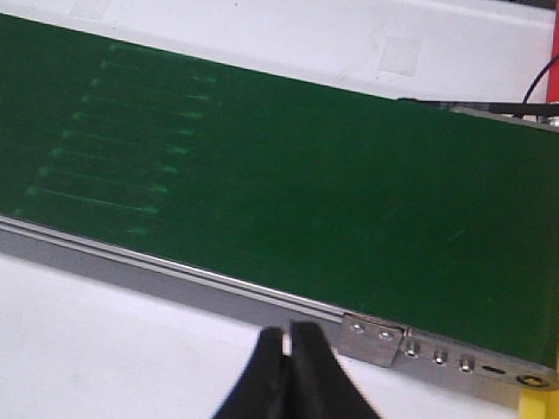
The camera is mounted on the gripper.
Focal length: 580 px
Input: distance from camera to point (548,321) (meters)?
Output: 0.306 meters.
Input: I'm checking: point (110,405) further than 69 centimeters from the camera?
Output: No.
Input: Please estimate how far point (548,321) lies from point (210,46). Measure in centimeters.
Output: 34.5 centimeters.
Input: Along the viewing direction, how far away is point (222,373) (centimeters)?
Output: 36.8 centimeters.
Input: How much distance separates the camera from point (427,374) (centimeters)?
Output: 36.4 centimeters.
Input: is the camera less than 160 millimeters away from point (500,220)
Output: No.
